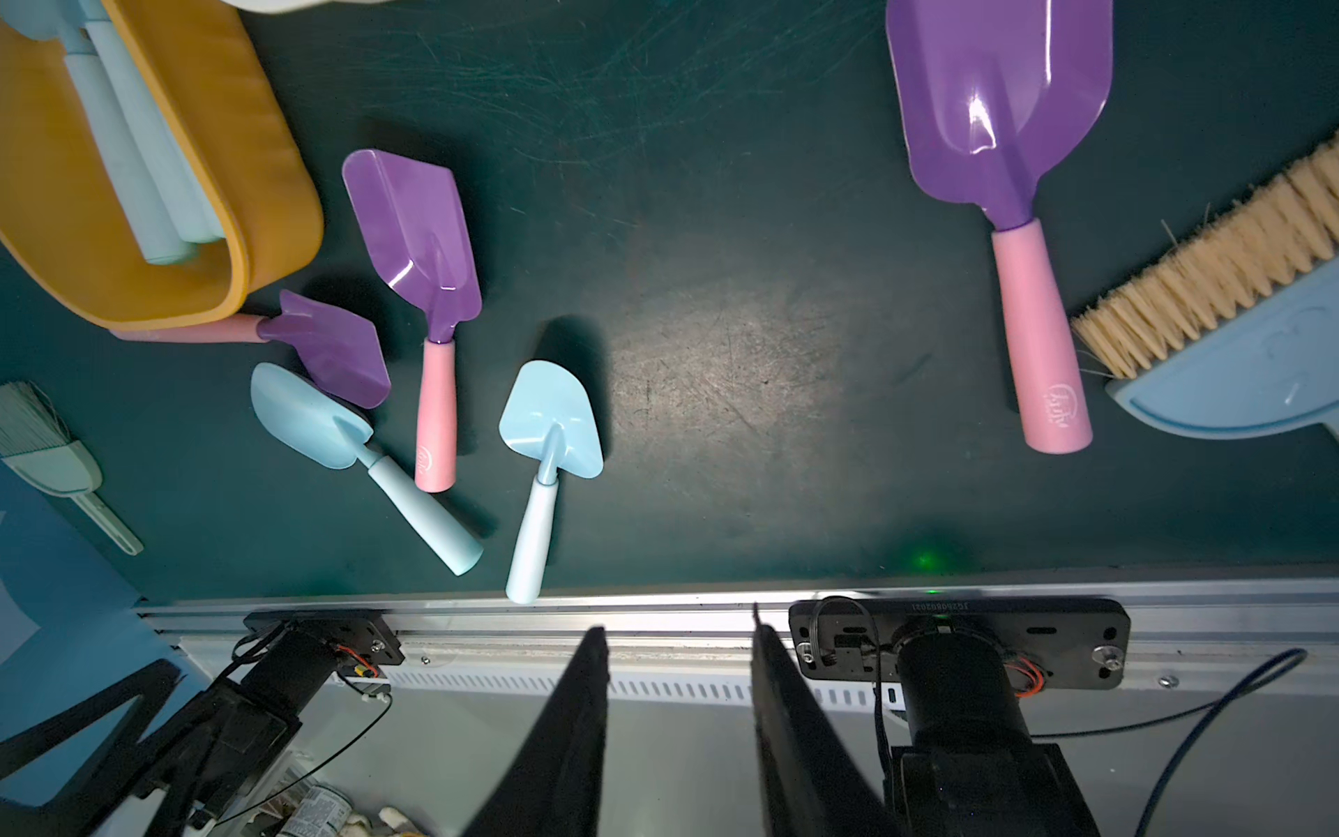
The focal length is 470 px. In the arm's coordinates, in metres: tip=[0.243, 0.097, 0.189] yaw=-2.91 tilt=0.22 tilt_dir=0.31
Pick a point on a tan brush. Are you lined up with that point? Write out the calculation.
Tan brush: at (1174, 309)
Where the gripper would land: (747, 331)
Gap right in the image ~ 0.182 m
Gap up in the image ~ 0.027 m
Image right, in the arm's axes = (cos(yaw), sin(yaw)) = (cos(-2.91), sin(-2.91)) = (-0.973, -0.230)
Image up, in the arm's axes = (-sin(yaw), cos(yaw)) = (0.230, -0.973)
Move = gap right * image right + gap up * image up = 0.182 * (-0.973, -0.230) + 0.027 * (0.230, -0.973) = (-0.171, -0.068) m
Target = tip + move = (0.243, 0.097) + (-0.171, -0.068) = (0.072, 0.029) m
Length of the move = sqrt((-0.171)**2 + (-0.068)**2) = 0.184 m
Lined up (within 0.02 m)? 0.184 >= 0.02, so no
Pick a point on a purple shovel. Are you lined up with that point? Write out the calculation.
Purple shovel: at (1001, 68)
Where the gripper would land: (747, 331)
Gap right in the image ~ 0.090 m
Gap up in the image ~ 0.110 m
Image right, in the arm's axes = (cos(yaw), sin(yaw)) = (cos(-2.91), sin(-2.91)) = (-0.973, -0.230)
Image up, in the arm's axes = (-sin(yaw), cos(yaw)) = (0.230, -0.973)
Move = gap right * image right + gap up * image up = 0.090 * (-0.973, -0.230) + 0.110 * (0.230, -0.973) = (-0.062, -0.128) m
Target = tip + move = (0.243, 0.097) + (-0.062, -0.128) = (0.181, -0.031) m
Length of the move = sqrt((-0.062)**2 + (-0.128)**2) = 0.142 m
Lined up (within 0.02 m)? 0.142 >= 0.02, so no
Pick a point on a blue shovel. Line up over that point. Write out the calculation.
Blue shovel: at (546, 425)
Where the gripper would land: (747, 331)
Gap right in the image ~ -0.123 m
Gap up in the image ~ -0.068 m
Image right, in the arm's axes = (cos(yaw), sin(yaw)) = (cos(-2.91), sin(-2.91)) = (-0.973, -0.230)
Image up, in the arm's axes = (-sin(yaw), cos(yaw)) = (0.230, -0.973)
Move = gap right * image right + gap up * image up = -0.123 * (-0.973, -0.230) + (-0.068) * (0.230, -0.973) = (0.104, 0.094) m
Target = tip + move = (0.243, 0.097) + (0.104, 0.094) = (0.347, 0.191) m
Length of the move = sqrt(0.104**2 + 0.094**2) = 0.140 m
Lined up before moving (within 0.02 m)? 0.140 >= 0.02, so no
